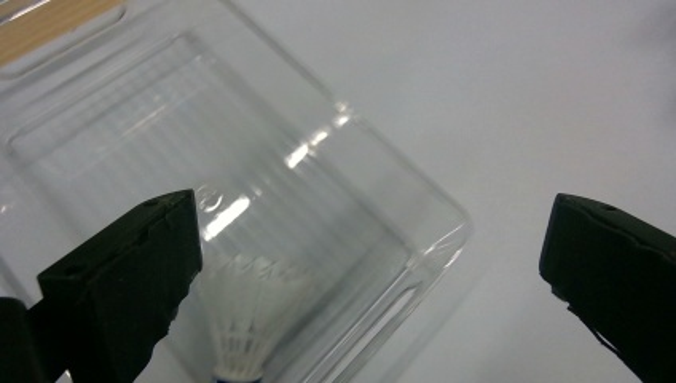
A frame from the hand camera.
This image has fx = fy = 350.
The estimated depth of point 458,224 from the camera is 0.239 m.
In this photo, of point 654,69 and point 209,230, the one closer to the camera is point 209,230.
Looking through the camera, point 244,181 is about 0.235 m away.
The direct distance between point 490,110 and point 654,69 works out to 0.166 m.
